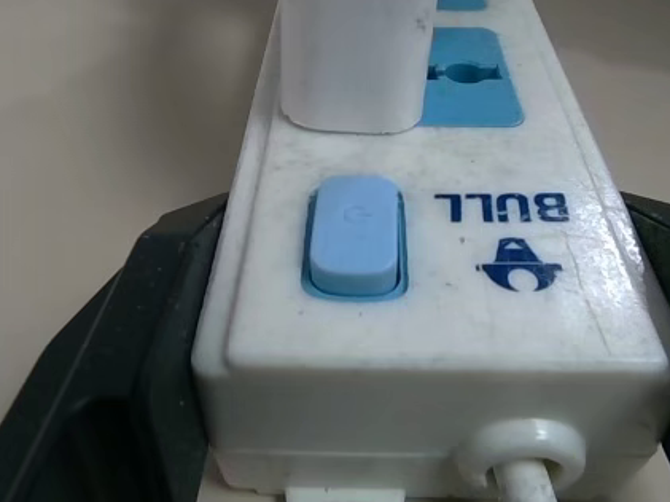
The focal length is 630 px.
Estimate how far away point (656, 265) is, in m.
0.08
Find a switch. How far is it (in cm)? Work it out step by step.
Location: (354, 244)
Edge pixels: (309, 236), (401, 236)
Size in pixels = 401 − 309 = 92 px
True size ≈ 1.1 cm
Distance from the camera = focal length × true size ÷ size in pixels = 630 × 1.1 ÷ 92 = 7.5 cm
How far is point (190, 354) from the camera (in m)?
0.07
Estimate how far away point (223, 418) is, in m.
0.07
